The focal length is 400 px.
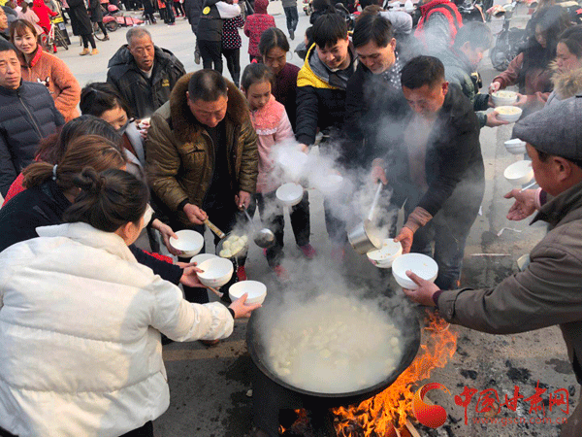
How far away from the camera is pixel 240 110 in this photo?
310 centimetres

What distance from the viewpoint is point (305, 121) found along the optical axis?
3688 mm

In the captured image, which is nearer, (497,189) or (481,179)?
(481,179)

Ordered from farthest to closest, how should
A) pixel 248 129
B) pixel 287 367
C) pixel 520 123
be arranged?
pixel 248 129
pixel 287 367
pixel 520 123

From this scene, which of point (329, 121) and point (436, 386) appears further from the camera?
point (329, 121)

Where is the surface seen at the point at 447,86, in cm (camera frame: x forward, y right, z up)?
(273, 106, 89)

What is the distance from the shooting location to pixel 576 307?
1495 mm

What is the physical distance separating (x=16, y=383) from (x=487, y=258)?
3.99 m

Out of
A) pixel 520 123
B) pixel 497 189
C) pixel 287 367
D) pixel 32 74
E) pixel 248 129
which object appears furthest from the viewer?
pixel 497 189

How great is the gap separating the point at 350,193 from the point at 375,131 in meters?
0.67

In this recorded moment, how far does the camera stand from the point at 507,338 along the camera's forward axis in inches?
129

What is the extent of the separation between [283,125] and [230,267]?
1447mm

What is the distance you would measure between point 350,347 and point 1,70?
3479 mm

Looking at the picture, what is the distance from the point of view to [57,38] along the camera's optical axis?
13.6m

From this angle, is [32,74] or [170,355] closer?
[170,355]

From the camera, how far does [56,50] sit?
13.0 metres

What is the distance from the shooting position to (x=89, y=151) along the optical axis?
2006 mm

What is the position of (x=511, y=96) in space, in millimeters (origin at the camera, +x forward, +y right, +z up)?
(4141, 2261, 1247)

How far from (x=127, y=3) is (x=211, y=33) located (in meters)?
16.9

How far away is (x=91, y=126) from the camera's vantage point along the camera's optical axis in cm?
225

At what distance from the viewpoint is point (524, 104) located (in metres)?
4.14

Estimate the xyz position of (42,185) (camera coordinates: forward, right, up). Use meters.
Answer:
(2.05, -1.26, 0.16)

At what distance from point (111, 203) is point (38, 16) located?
10.9 m
